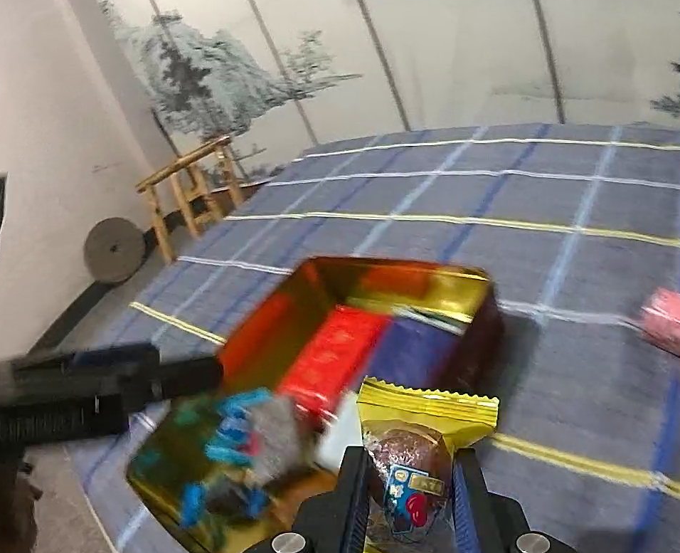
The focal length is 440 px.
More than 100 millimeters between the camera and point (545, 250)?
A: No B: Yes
B

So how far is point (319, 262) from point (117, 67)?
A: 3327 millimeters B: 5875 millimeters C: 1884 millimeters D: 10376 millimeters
A

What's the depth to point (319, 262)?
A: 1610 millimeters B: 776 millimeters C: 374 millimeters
C

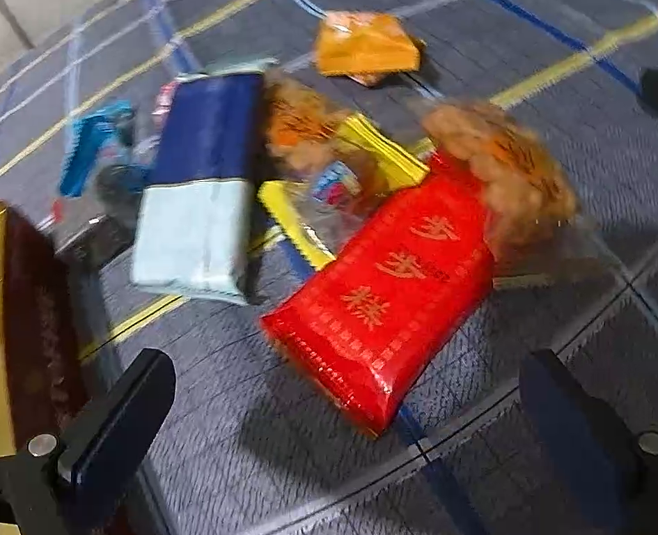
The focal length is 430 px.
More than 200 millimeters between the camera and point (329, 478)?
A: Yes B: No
B

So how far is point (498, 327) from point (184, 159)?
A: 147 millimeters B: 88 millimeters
A

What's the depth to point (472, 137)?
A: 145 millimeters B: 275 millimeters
A

